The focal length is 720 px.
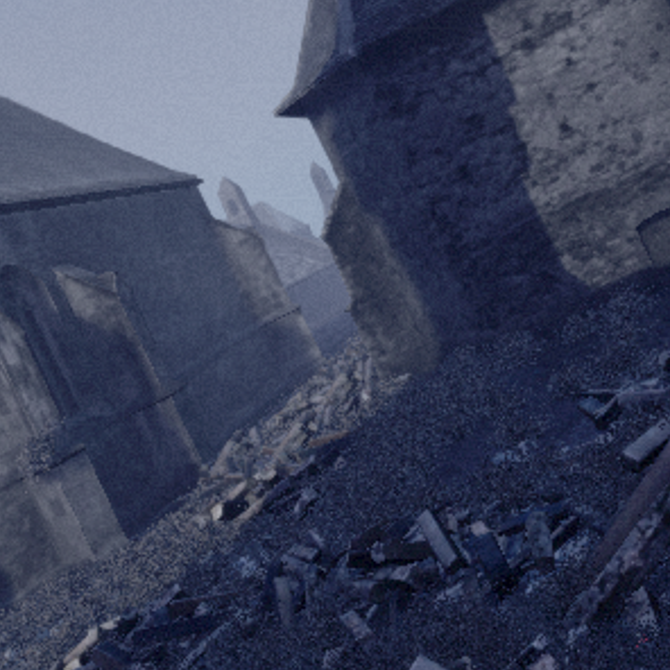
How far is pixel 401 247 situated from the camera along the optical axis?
659 inches

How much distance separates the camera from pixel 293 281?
5084 centimetres

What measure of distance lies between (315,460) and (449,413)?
2435 mm

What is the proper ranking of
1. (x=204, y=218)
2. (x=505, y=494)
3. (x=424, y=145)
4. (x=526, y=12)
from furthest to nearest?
(x=204, y=218), (x=424, y=145), (x=526, y=12), (x=505, y=494)

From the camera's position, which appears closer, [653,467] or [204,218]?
[653,467]

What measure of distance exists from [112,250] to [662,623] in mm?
17382

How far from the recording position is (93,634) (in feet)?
35.2

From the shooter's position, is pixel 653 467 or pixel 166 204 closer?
pixel 653 467

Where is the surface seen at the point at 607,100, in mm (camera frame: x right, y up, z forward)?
(5382, 4595, 13120)

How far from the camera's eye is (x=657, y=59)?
41.4 ft

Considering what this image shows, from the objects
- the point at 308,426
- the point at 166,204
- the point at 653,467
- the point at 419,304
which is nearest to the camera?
the point at 653,467

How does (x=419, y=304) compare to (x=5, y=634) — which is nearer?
(x=5, y=634)

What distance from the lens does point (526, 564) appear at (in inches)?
283

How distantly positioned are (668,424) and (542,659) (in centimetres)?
303

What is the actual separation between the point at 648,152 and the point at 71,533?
1307 centimetres

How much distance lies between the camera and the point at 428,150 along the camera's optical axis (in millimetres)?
14616

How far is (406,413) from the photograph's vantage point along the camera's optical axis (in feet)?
47.5

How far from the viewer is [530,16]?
43.1 feet

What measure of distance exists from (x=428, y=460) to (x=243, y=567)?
303 cm

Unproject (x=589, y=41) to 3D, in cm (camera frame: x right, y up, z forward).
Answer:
(499, 573, 1289)

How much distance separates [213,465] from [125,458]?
6.22 feet

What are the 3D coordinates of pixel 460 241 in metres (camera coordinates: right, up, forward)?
(2.66, 2.00, 14.92)

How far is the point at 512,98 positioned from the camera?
45.0ft
